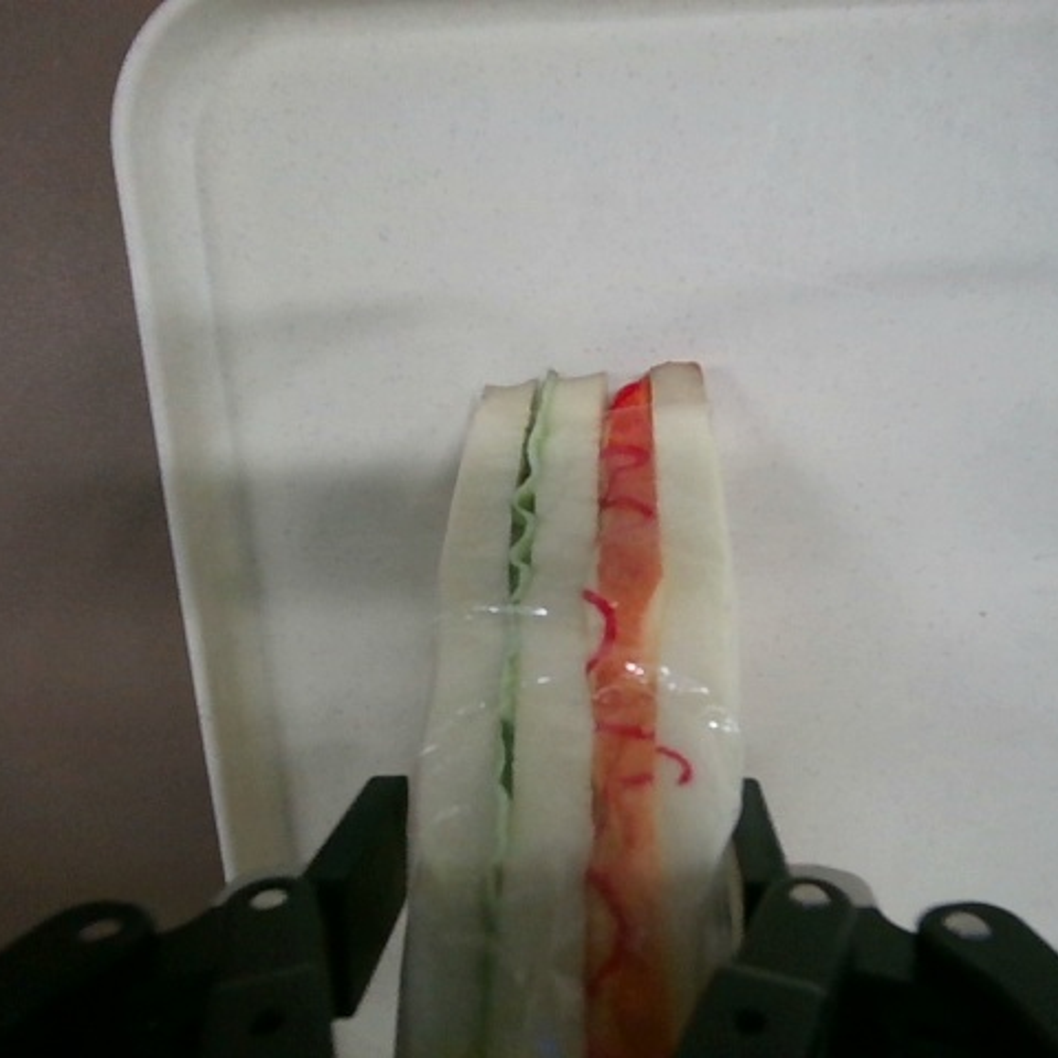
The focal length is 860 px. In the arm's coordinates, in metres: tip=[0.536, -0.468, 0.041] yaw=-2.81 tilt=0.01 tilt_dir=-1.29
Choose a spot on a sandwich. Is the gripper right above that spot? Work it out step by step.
Sandwich: at (583, 728)
Going straight down, the gripper lands at: (568, 814)
Gap right in the picture ≈ 0.004 m
Gap up in the picture ≈ 0.028 m
Picture right, in the arm's axes = (cos(yaw), sin(yaw)) = (cos(-2.81), sin(-2.81)) = (-0.946, -0.326)
Picture up, in the arm's axes = (-sin(yaw), cos(yaw)) = (0.326, -0.946)
Move = gap right * picture right + gap up * picture up = 0.004 * (-0.946, -0.326) + 0.028 * (0.326, -0.946) = (0.005, -0.028) m
New position = tip + move = (0.536, -0.468) + (0.005, -0.028) = (0.541, -0.496) m
Distance to move = sqrt(0.005^2 + (-0.028)^2) = 0.028 m
Lined up (within 0.02 m)? 0.028 >= 0.02, so no
